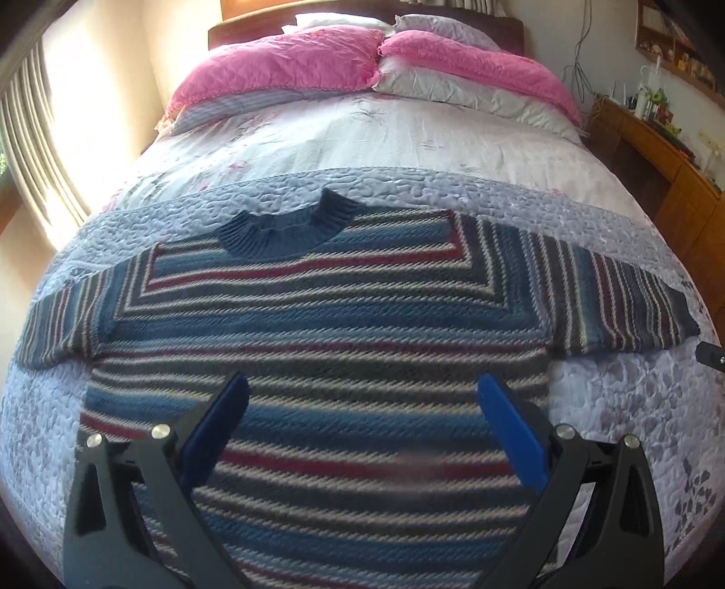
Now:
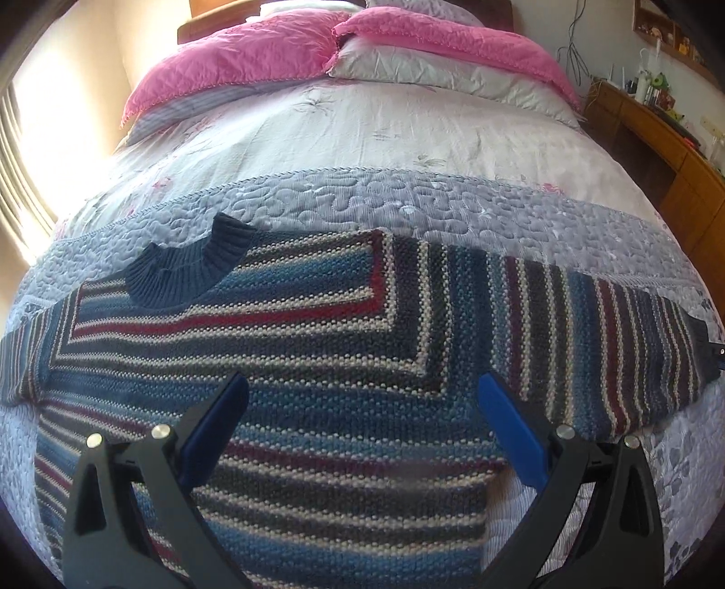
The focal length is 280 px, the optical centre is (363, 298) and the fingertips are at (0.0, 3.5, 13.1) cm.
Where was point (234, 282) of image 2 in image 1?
[348, 237]
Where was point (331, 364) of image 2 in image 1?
[429, 286]
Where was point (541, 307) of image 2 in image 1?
[556, 264]
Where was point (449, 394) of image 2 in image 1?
[509, 306]
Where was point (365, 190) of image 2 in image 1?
[432, 185]
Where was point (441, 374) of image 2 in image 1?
[503, 294]
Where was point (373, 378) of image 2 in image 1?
[462, 294]
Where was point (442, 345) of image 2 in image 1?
[501, 278]
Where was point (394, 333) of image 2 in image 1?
[472, 269]
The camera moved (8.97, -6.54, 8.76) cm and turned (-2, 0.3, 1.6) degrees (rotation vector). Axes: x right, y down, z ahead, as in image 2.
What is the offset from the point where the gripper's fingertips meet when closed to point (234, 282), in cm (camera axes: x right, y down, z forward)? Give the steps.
In image 1: (348, 237)
Lens distortion: too large to triangulate
Depth by eye ≈ 22.2 cm
Right of the camera ≈ -11.1 cm
Down from the camera ≈ -1.4 cm
Offset = (right, down, depth) - fingertips = (-11.1, -1.4, 22.2) - (0.0, 3.5, 13.1) = (-11.1, -4.9, 9.1) cm
Is that point where the fingertips would close? no
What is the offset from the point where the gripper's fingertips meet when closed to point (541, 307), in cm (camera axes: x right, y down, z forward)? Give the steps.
In image 1: (556, 264)
Lens distortion: too large to triangulate
Depth by eye ≈ 19.4 cm
Right of the camera ≈ 14.4 cm
Down from the camera ≈ 0.7 cm
Offset = (right, down, depth) - fingertips = (14.4, 0.7, 19.4) - (0.0, 3.5, 13.1) = (14.4, -2.8, 6.3) cm
Is that point where the fingertips would close? no
